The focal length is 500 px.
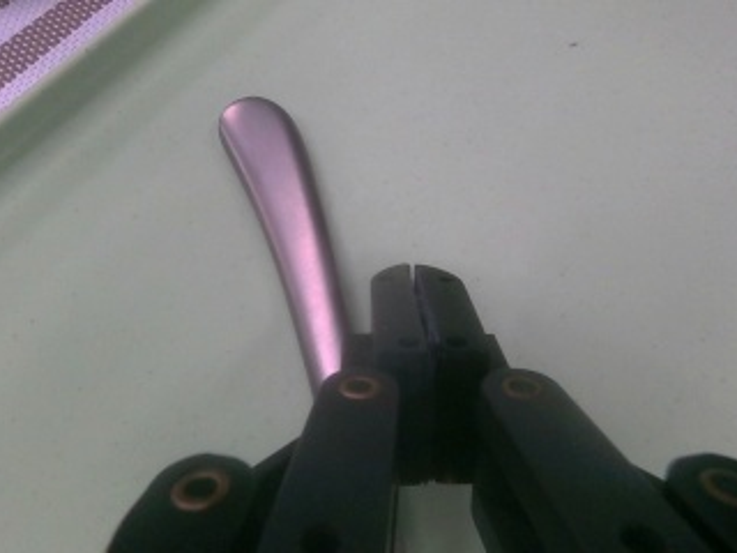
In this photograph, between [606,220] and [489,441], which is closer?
[489,441]

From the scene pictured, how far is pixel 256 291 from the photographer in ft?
0.39

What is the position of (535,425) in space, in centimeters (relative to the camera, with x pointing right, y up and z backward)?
(2.1, -1.9, -6.4)

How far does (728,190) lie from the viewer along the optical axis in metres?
0.13

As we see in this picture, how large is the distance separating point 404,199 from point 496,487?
0.248 feet

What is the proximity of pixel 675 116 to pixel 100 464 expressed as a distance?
0.17 m

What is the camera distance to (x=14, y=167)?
0.399ft

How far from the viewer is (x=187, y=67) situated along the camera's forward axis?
0.14 m

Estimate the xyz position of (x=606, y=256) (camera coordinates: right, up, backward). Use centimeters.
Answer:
(5.9, 0.5, -12.4)

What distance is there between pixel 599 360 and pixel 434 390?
59mm

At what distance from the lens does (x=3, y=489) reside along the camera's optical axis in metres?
0.10

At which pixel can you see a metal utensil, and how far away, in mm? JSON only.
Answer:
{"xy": [279, 197], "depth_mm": 123}

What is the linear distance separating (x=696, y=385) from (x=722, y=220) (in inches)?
1.75

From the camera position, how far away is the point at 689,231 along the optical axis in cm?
12.7

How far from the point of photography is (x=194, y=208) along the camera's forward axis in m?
0.12

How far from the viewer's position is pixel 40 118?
4.82 inches

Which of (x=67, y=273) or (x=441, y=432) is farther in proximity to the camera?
(x=67, y=273)

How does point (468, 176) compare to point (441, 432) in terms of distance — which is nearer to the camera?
point (441, 432)
